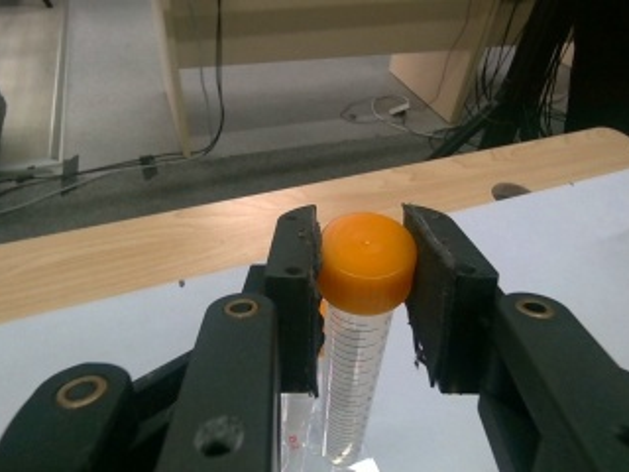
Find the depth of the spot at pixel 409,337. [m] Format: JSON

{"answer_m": 0.295}

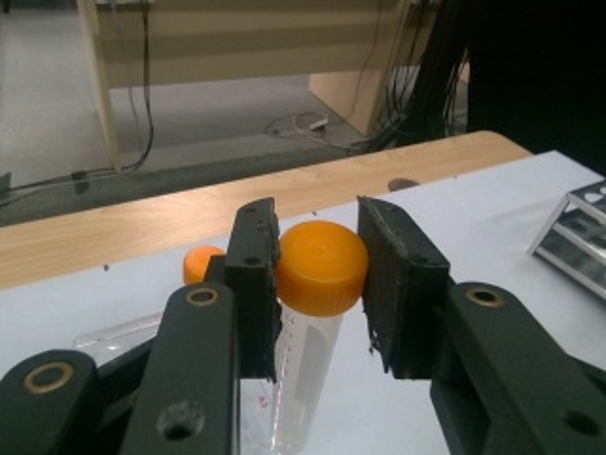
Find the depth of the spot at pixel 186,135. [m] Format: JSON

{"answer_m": 1.810}

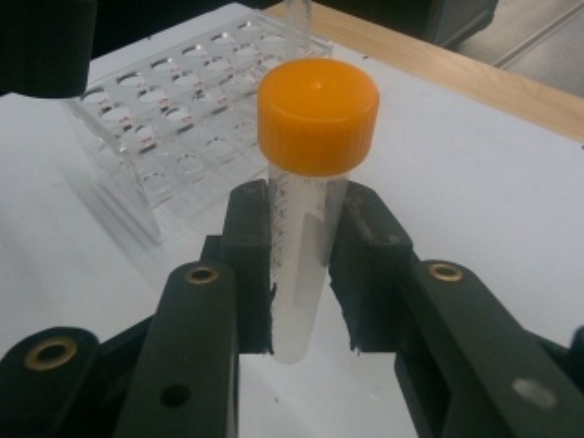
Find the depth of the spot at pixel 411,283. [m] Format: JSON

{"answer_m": 0.075}

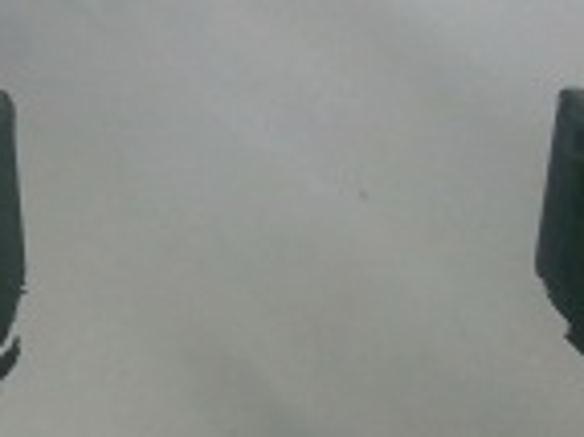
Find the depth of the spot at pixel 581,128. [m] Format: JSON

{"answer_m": 0.096}

